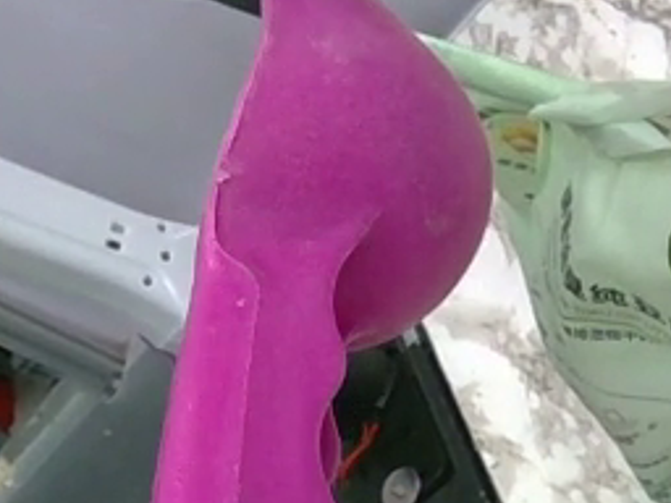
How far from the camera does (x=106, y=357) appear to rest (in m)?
0.978

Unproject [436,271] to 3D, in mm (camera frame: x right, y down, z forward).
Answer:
(16, 3, 181)

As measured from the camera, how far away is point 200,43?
2.896ft

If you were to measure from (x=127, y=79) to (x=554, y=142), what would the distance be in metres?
0.545

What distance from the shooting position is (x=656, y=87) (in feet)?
1.097

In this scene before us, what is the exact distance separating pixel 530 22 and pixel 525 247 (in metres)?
0.395

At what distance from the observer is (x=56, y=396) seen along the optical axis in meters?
1.080

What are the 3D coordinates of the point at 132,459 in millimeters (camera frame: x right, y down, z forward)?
(-169, 173, 924)

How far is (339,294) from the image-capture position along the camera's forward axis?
17.0 centimetres

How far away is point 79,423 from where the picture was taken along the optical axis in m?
1.021

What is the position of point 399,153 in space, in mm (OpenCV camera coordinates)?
(10, -15, 179)

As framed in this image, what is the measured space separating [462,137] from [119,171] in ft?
2.530

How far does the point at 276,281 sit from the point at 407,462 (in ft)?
1.769

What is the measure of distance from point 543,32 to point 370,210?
0.643 meters

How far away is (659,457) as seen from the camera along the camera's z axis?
0.429 metres

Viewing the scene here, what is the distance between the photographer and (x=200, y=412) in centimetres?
14.1

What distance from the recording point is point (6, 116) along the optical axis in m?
0.879
